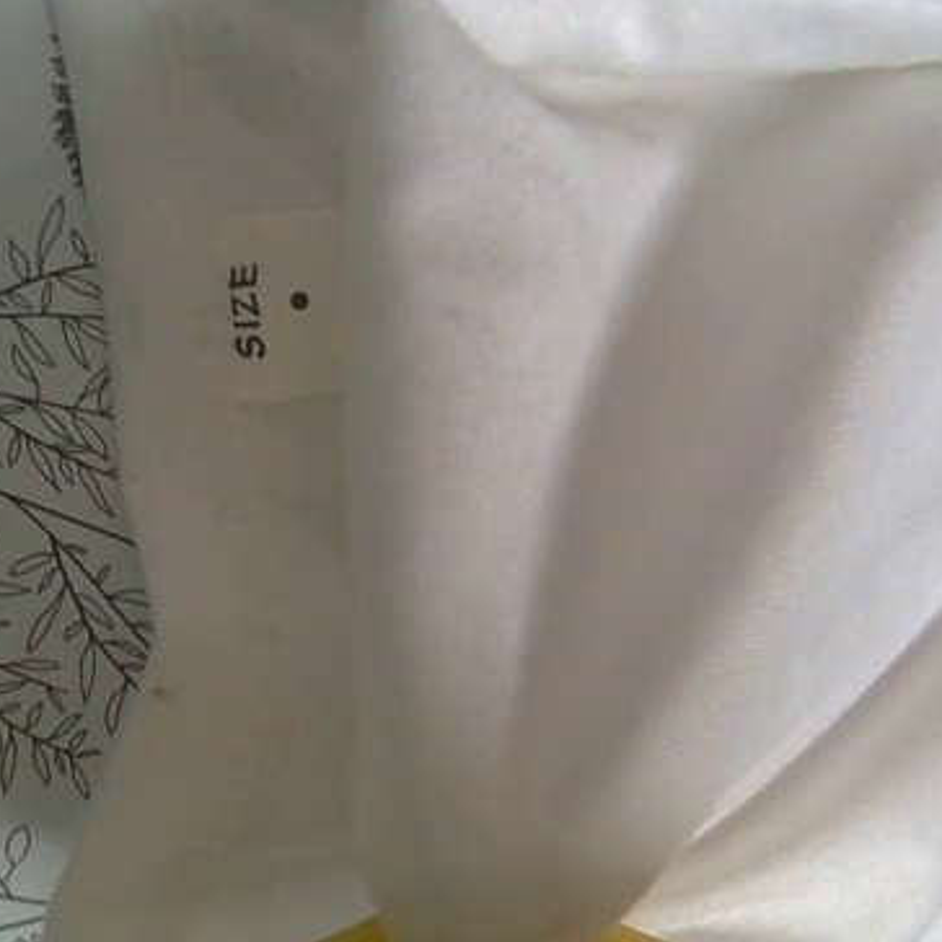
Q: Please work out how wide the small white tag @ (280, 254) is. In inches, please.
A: 0.6 inches
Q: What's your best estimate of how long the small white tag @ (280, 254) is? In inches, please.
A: 1.0 inches
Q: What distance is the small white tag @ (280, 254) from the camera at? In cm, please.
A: 13.0 centimeters
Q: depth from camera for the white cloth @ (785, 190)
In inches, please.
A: 5.7 inches
